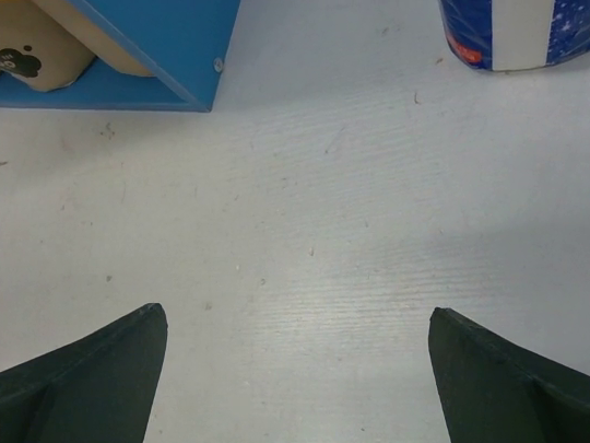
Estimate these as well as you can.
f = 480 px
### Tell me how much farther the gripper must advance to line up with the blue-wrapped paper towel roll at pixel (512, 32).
16.5 centimetres

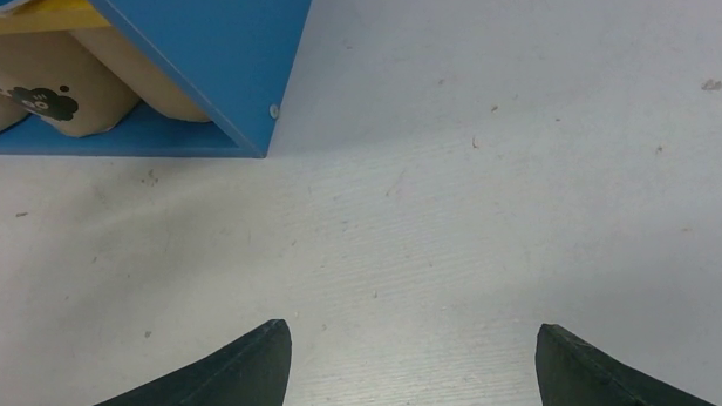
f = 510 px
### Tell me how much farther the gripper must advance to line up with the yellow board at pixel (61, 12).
18.1 centimetres

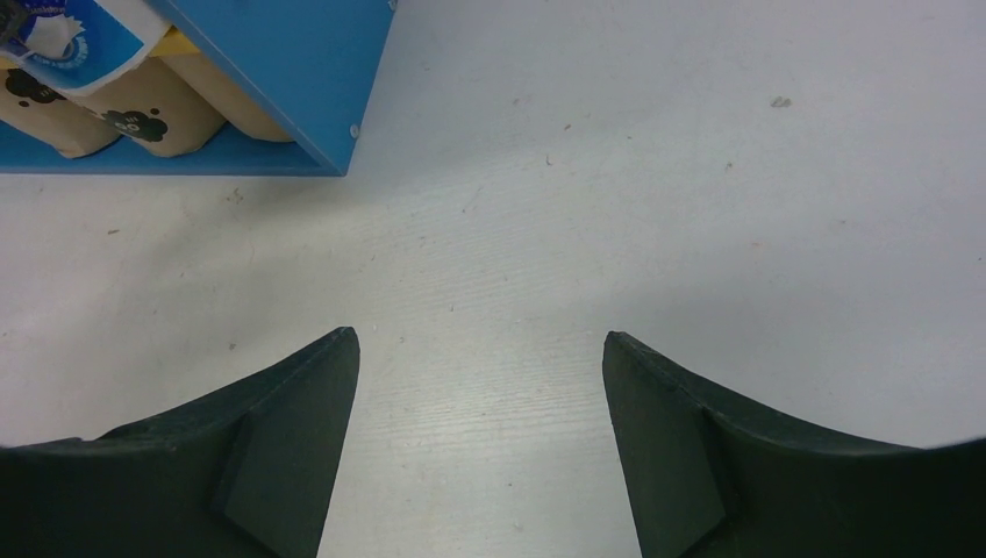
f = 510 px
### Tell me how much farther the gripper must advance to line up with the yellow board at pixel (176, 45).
18.4 centimetres

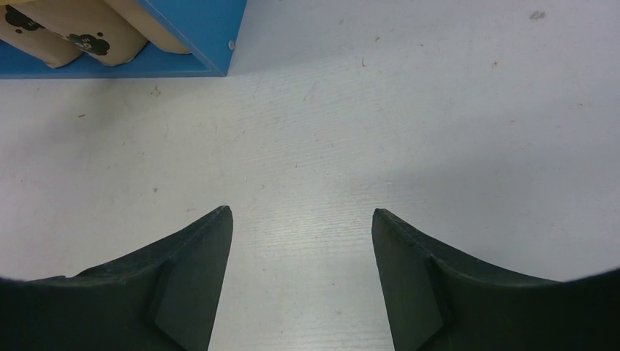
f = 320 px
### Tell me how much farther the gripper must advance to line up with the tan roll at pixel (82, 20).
26.0 centimetres

